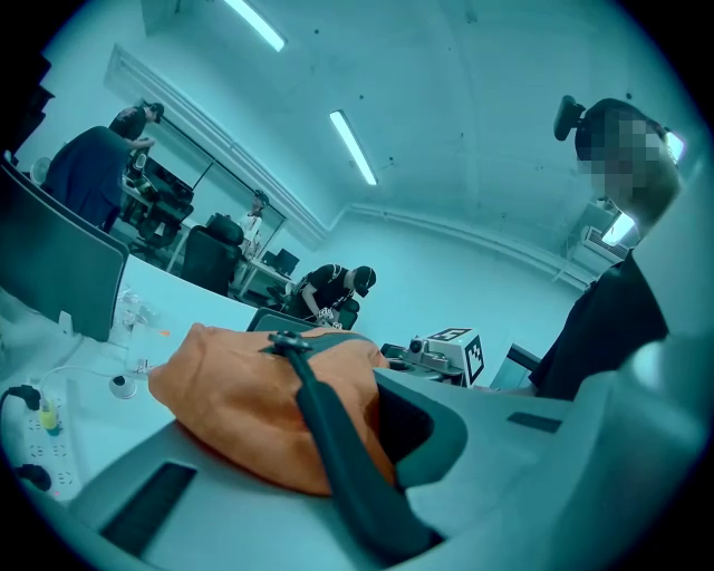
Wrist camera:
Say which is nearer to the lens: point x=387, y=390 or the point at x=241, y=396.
The point at x=241, y=396
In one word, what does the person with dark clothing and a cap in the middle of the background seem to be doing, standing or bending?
Bending
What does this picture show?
A fisheye view of a bright office-like room with an orange-brown item and a dark strap-like piece in the foreground, and several people around desks and chairs.
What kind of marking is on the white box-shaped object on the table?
Black-and-white square marker patterns
